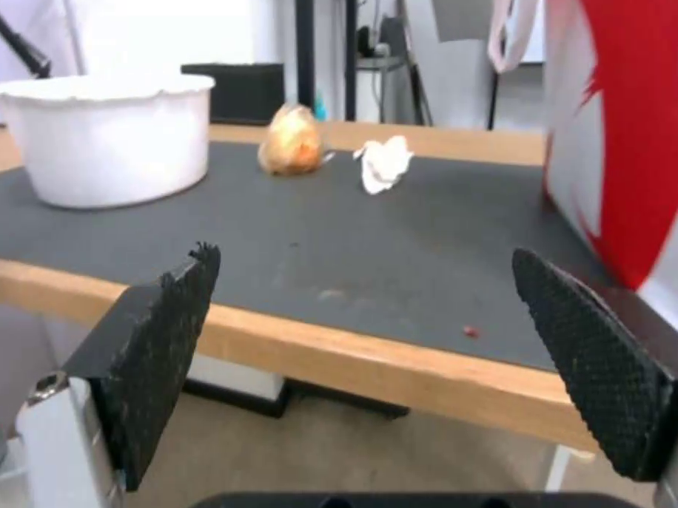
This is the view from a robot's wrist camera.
- the bag located at (629, 132) distance from lens: 20.6 cm.
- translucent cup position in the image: Translucent cup not found.
- distance from the point at (116, 285) to the point at (121, 418): 24.7 cm.
